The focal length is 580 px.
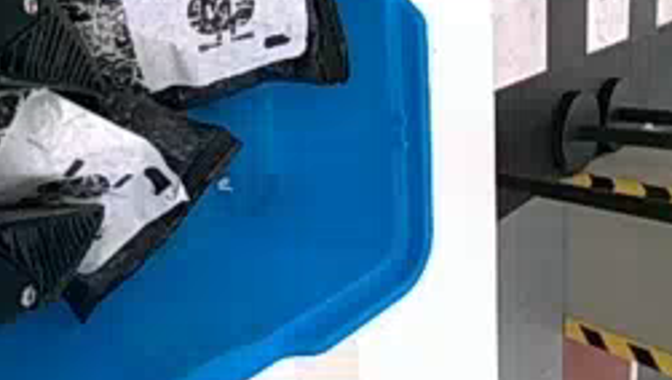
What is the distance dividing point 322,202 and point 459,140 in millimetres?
156

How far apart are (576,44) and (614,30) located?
0.349 meters

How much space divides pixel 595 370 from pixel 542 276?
910mm

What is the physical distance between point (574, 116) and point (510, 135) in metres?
0.408

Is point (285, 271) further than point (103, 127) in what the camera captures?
Yes

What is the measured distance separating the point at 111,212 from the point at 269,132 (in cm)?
10.9

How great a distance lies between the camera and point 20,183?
15.2cm

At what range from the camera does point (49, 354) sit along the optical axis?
0.644 ft

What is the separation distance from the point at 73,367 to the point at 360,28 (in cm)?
16.5

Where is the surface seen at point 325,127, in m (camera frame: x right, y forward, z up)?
(-0.005, 0.258, 0.028)

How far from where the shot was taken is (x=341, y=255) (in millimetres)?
260

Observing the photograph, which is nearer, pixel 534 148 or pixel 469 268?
pixel 469 268

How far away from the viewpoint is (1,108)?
142 mm

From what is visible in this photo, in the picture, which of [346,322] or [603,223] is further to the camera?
[603,223]

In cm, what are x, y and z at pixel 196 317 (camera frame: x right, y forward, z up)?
(-5.3, 22.0, -4.8)

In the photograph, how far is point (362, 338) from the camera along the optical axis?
1.193 ft

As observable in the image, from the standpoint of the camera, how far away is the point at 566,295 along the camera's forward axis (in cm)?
252.2

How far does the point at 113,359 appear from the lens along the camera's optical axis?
198mm

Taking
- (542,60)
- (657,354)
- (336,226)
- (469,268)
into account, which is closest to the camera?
(336,226)

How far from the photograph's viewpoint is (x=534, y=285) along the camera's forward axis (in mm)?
2315

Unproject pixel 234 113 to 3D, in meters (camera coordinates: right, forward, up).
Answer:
(-0.047, 0.261, 0.035)

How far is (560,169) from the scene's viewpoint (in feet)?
7.625

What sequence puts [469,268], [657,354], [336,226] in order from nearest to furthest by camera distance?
[336,226]
[469,268]
[657,354]
